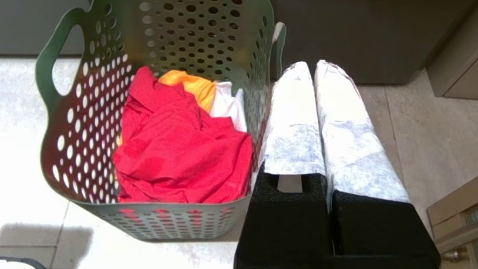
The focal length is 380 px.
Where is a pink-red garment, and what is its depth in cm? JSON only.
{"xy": [182, 158], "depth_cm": 60.8}
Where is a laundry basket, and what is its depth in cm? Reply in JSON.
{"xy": [166, 22], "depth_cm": 68.7}
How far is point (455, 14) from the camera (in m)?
0.744
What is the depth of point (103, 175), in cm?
59.5
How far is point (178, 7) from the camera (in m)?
0.664
